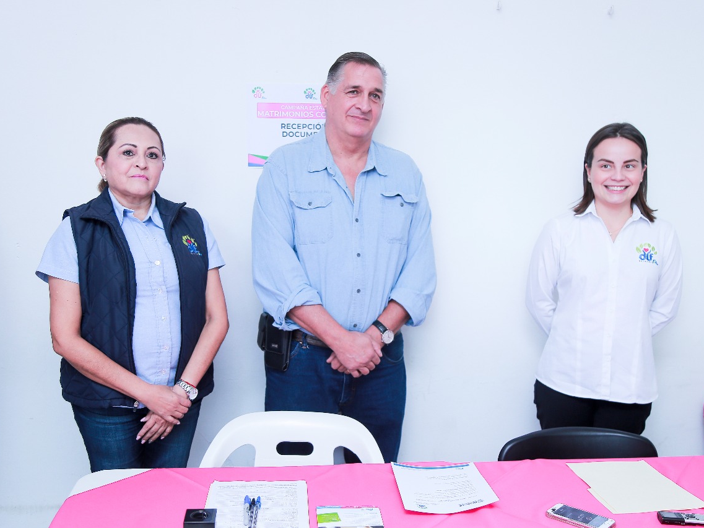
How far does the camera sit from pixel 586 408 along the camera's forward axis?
221cm

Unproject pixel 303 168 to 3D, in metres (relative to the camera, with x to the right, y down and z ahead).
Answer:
(-0.19, -0.38, 2.15)

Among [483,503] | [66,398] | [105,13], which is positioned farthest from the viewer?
[105,13]

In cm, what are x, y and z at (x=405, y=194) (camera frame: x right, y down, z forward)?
(21, -28, 220)

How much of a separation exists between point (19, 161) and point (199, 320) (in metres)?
1.23

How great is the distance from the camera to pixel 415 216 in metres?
2.24

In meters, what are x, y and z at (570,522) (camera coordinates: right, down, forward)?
(0.46, 0.55, 1.14)

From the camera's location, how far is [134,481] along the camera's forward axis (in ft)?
4.19

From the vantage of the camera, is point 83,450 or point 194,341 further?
point 83,450

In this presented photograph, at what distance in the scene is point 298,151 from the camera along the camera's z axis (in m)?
2.18

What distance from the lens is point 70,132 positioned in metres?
2.45

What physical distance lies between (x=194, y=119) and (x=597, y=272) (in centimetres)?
186

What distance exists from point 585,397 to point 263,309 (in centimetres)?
140

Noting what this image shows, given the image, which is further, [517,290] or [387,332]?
[517,290]

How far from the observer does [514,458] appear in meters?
1.58

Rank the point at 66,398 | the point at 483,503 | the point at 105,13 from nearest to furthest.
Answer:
the point at 483,503 < the point at 66,398 < the point at 105,13

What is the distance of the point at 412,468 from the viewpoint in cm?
136

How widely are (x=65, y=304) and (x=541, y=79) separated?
7.32 feet

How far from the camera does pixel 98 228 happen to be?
1.80 metres

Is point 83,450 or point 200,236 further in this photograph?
point 83,450

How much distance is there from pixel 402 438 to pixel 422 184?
4.10 ft

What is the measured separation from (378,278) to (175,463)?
3.27 feet

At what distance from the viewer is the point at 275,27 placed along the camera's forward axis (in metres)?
2.46
